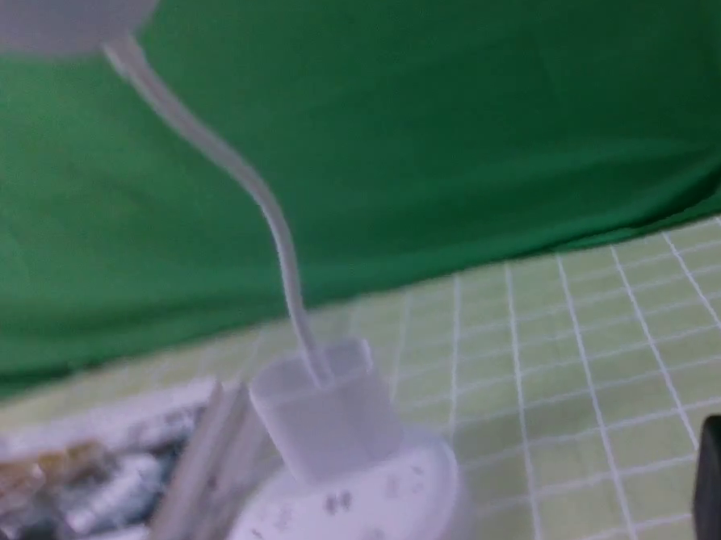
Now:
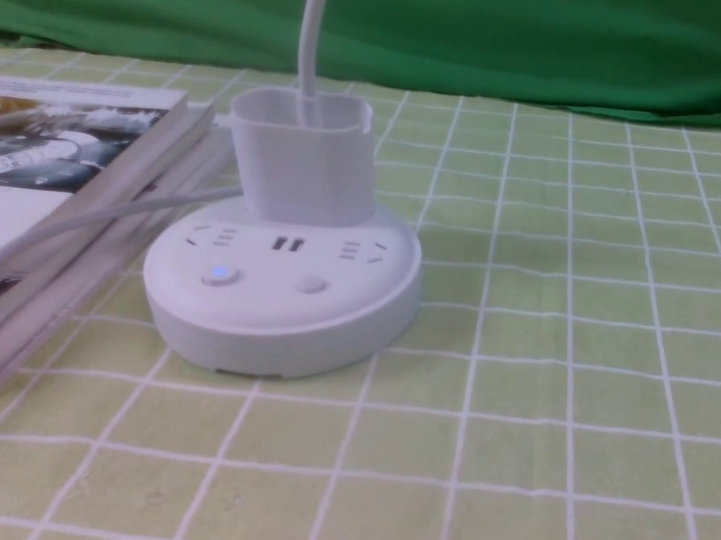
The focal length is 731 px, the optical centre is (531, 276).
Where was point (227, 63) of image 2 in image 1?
[246, 326]
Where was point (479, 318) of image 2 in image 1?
[533, 507]
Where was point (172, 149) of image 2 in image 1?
[217, 438]
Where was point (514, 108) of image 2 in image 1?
[506, 268]
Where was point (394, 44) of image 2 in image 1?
[383, 256]
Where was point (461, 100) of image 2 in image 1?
[457, 278]
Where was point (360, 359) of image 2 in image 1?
out of view
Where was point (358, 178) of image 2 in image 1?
[381, 417]
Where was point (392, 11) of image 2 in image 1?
[372, 230]
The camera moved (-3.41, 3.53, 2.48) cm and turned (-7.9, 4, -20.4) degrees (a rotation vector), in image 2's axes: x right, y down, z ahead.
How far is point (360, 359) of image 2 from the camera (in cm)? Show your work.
In image 1: out of view, so can't triangulate
Depth by eye ≈ 35.2 cm
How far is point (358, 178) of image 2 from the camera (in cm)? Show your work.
In image 1: (381, 417)
Lens distortion: small
Without the rotation = (381, 417) rotated by (7.9, -4, 20.4) degrees = (307, 248)
Shift in y = 248 - 178 = 70 px
Pixels from centre = 248 - 276 = -28 px
Depth = (focal length * move down - pixels from centre * move ahead) / shift = (731 * 3.53 - (-28) * 2.48) / 70 = (2580.43 - (-69.44)) / 70 = 2649.87 / 70 = 37.9 cm
